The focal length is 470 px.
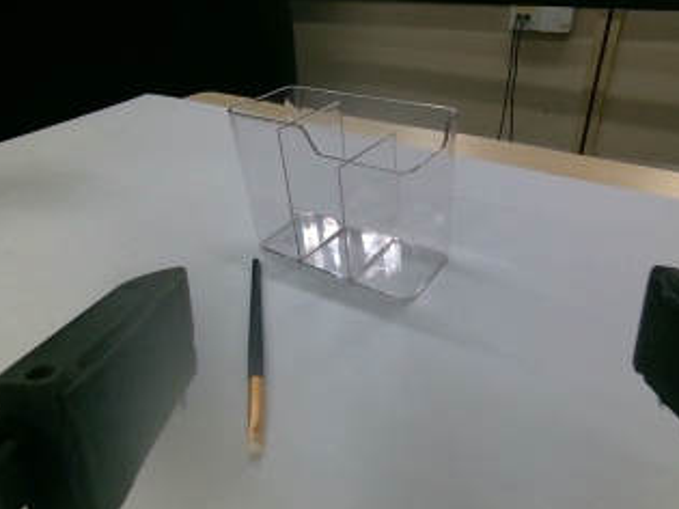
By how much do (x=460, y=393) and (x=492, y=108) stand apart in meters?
1.451

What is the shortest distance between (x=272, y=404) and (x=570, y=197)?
28.3 cm

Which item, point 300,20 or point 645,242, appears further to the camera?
point 300,20

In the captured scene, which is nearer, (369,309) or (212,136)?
(369,309)

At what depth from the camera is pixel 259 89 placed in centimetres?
150.8

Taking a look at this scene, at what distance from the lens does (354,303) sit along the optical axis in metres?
0.286

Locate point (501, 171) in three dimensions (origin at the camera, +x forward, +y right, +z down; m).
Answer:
(0.411, 0.145, -0.074)

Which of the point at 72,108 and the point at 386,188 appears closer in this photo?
the point at 386,188

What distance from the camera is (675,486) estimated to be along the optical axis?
17.5 centimetres

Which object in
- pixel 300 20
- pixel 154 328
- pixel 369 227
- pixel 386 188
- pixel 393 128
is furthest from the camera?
pixel 300 20

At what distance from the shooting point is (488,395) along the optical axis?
22.0 centimetres

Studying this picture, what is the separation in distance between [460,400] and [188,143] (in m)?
0.431

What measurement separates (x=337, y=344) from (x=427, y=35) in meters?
1.478

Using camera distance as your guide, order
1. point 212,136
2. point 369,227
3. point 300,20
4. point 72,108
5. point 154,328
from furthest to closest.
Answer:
point 300,20
point 72,108
point 212,136
point 369,227
point 154,328

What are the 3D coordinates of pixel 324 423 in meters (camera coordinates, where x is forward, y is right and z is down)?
(0.218, -0.007, 0.078)

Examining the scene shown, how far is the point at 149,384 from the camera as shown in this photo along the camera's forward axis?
7.4cm

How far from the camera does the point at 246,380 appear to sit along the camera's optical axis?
24.4 cm

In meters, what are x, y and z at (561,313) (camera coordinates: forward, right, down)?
(0.260, 0.127, 0.034)

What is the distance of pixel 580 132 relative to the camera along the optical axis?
1389mm

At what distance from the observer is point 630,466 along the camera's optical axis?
18.4cm

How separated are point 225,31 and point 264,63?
15.6 centimetres

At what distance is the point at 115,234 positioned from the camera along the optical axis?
379 mm

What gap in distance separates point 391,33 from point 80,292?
150.2 cm
